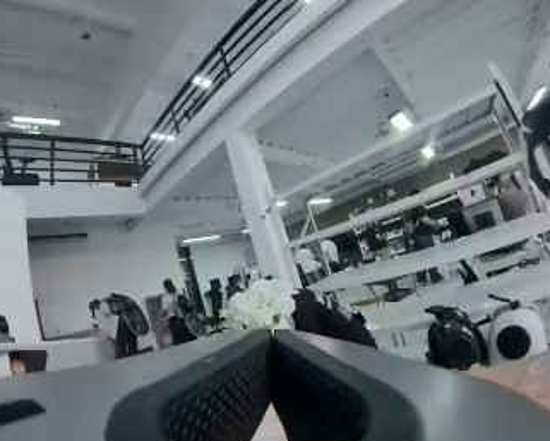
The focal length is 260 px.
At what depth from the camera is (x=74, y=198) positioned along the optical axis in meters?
3.350

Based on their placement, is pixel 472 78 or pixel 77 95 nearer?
pixel 472 78

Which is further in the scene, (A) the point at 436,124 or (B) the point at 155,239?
(B) the point at 155,239

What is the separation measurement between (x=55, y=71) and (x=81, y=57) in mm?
757

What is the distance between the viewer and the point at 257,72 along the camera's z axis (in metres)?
2.090

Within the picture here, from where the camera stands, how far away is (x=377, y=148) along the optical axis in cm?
167.9

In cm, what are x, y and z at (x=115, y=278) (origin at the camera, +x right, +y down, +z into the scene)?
(-294.8, 111.2, 434.7)

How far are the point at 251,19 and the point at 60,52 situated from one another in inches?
175.29

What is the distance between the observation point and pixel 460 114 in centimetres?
138.3

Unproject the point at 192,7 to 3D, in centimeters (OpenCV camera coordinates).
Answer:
(-131.4, -334.1, 324.6)

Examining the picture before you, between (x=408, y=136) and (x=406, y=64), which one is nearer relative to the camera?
(x=408, y=136)

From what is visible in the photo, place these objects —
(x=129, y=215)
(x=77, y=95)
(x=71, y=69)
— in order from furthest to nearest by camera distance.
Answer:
(x=77, y=95), (x=71, y=69), (x=129, y=215)

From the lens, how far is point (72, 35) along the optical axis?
3.673 metres

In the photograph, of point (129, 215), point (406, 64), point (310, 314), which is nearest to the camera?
point (310, 314)

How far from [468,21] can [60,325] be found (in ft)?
22.118

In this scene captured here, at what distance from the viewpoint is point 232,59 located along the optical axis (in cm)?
265.1

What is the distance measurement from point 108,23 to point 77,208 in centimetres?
377.7

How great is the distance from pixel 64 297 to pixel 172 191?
2.742 m

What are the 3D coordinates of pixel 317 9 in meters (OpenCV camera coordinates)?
(0.326, -1.590, 1.595)

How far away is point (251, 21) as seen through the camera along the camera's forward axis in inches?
104.58

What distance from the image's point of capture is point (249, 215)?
2379mm

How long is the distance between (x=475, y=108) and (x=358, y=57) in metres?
1.230

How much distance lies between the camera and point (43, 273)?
3502 mm
